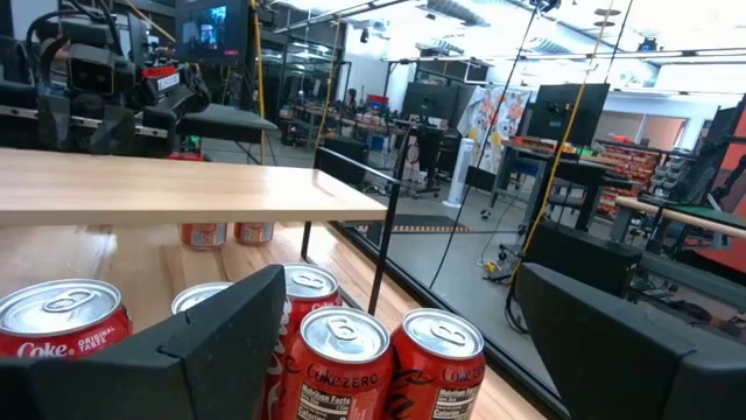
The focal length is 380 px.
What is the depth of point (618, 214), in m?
2.280
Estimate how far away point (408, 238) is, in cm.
332.9
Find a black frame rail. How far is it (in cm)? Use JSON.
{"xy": [389, 217], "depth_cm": 43.5}
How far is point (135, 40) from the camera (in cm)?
58.3
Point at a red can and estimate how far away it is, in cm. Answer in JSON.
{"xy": [340, 361], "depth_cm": 21.3}
